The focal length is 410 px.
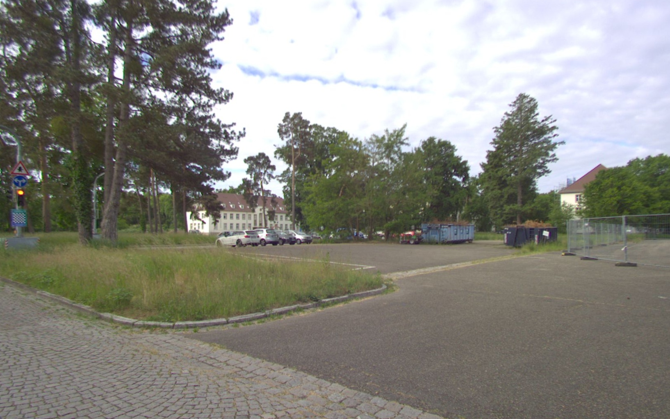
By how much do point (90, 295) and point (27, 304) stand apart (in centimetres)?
135

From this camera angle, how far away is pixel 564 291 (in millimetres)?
9958

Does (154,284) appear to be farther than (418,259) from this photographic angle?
No

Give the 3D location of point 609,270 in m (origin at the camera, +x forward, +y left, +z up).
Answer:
(14.96, -9.79, -2.11)

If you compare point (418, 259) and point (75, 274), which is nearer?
point (75, 274)

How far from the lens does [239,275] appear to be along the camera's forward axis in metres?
9.32

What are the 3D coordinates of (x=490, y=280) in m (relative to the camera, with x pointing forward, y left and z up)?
(12.18, -4.56, -2.03)

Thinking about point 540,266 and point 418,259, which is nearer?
point 540,266

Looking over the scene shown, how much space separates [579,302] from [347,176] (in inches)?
1229

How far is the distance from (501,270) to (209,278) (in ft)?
35.2

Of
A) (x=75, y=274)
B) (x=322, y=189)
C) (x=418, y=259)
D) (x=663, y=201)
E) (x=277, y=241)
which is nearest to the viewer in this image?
(x=75, y=274)

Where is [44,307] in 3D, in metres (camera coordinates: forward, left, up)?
(8.08, 5.95, -1.94)

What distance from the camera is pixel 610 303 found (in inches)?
325

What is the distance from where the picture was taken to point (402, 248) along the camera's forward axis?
95.4ft

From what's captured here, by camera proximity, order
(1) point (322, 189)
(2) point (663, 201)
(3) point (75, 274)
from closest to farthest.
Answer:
(3) point (75, 274) < (1) point (322, 189) < (2) point (663, 201)

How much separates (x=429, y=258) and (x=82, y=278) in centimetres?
1522

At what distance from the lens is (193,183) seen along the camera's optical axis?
1132 inches

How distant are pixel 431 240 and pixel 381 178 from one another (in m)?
6.66

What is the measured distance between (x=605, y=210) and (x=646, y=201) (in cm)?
1910

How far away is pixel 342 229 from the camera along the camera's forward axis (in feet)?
128

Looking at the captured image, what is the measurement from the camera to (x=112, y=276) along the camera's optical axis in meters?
8.20

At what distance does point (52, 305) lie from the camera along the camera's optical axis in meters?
8.34

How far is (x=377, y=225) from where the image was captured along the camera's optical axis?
125 ft
